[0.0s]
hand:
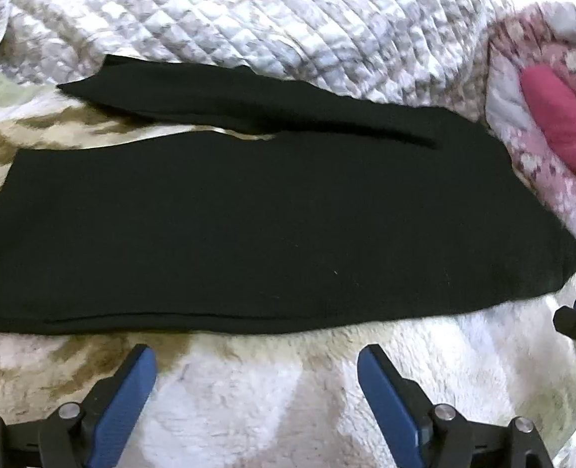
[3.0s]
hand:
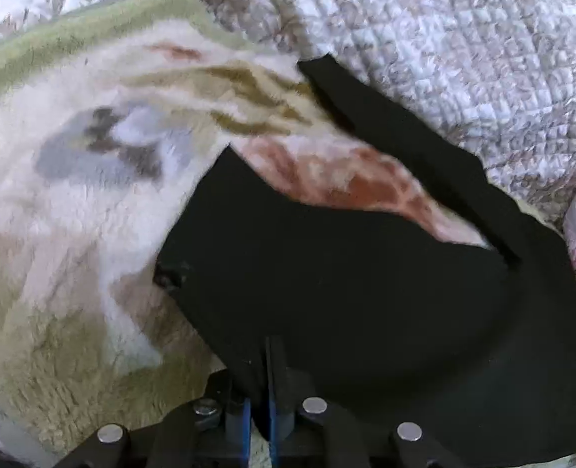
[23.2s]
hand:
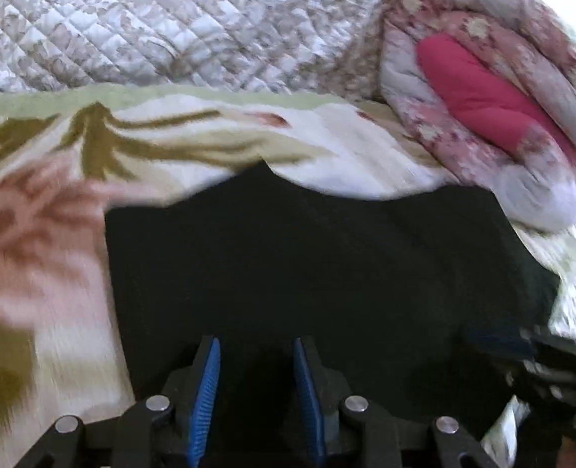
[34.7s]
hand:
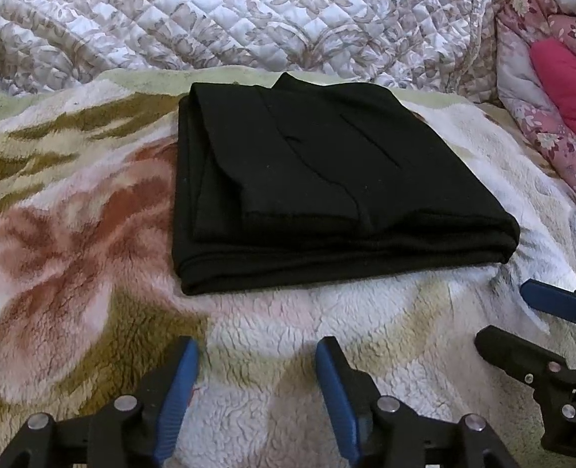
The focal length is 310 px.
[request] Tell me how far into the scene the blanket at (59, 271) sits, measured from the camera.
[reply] Somewhere near 137 mm.
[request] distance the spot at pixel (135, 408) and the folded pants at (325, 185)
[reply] Straight line: 116 mm.
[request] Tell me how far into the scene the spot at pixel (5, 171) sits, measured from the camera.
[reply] Around 154 mm.
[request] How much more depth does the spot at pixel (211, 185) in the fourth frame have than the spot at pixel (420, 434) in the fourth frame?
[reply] 81 mm.
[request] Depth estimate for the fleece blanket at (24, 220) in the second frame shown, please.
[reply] Close to 104 mm.
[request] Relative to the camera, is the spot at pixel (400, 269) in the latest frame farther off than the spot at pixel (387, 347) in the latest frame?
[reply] yes
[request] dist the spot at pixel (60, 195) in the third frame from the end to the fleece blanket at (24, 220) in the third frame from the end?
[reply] My estimate is 22 mm.
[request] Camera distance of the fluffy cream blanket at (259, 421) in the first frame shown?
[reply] The camera is 103 mm from the fluffy cream blanket at (259, 421) in the first frame shown.
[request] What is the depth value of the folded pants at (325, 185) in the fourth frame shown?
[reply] The folded pants at (325, 185) in the fourth frame shown sits about 139 mm away.
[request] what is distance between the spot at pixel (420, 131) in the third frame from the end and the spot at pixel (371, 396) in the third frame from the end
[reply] Looks like 326 mm.
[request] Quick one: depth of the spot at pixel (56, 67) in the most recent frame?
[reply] Depth: 288 mm.
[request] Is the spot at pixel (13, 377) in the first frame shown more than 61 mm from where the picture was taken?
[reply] yes
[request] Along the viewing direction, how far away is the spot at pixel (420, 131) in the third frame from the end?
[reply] 349 mm.
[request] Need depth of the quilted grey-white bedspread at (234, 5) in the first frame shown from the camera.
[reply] The camera is 335 mm from the quilted grey-white bedspread at (234, 5) in the first frame shown.
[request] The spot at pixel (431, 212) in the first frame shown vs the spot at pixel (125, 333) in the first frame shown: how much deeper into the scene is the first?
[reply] 96 mm more distance.
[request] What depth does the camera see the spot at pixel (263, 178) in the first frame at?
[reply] Estimated at 204 mm.
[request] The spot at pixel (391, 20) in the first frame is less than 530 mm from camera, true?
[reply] yes
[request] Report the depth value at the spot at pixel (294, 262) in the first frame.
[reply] About 155 mm from the camera.
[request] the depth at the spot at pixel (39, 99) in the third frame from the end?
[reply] That's 142 mm.
